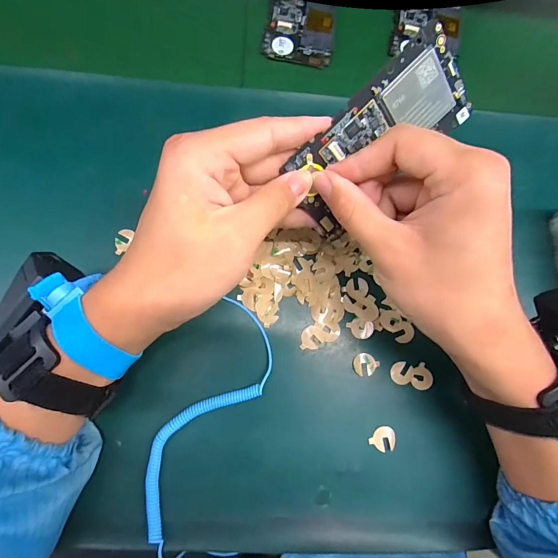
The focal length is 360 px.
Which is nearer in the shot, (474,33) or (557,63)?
(557,63)

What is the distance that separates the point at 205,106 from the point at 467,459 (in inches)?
14.10

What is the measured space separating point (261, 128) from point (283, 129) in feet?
0.044

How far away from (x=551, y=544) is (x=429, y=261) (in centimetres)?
19.8

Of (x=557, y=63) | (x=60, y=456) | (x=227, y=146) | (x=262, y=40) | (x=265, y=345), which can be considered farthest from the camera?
(x=557, y=63)

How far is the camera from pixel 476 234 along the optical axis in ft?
0.552

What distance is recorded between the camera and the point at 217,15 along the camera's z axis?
0.347m

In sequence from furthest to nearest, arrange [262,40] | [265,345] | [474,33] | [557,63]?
[474,33], [557,63], [262,40], [265,345]

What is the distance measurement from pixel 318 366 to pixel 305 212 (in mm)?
119

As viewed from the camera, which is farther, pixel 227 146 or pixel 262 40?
pixel 262 40

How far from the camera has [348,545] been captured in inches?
10.02

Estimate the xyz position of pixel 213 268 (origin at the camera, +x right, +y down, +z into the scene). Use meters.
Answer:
(-0.033, -0.005, 0.183)

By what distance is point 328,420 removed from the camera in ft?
0.882

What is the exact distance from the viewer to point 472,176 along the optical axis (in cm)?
16.3

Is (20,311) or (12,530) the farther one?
(20,311)

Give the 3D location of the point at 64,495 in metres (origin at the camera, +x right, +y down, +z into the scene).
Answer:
(-0.130, 0.131, 0.215)

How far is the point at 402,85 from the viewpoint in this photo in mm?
212

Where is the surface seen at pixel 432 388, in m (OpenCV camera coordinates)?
(0.118, 0.085, 0.275)

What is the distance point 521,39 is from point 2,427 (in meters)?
0.634

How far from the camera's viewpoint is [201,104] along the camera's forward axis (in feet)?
1.031

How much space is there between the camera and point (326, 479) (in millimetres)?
260

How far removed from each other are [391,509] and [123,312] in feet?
0.765

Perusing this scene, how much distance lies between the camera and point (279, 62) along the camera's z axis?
0.333 metres
